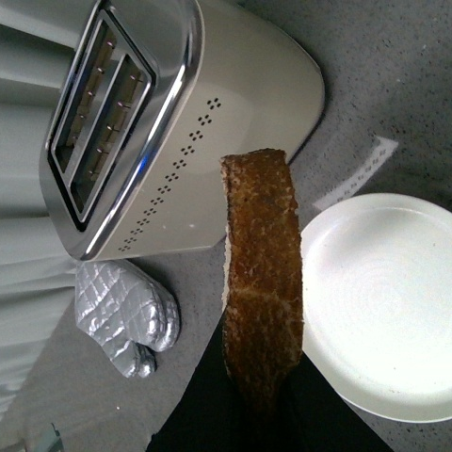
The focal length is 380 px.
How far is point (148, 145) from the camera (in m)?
0.263
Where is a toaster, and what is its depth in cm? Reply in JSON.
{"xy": [178, 85], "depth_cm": 23.8}
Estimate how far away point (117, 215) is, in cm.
30.1
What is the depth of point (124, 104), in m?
0.279
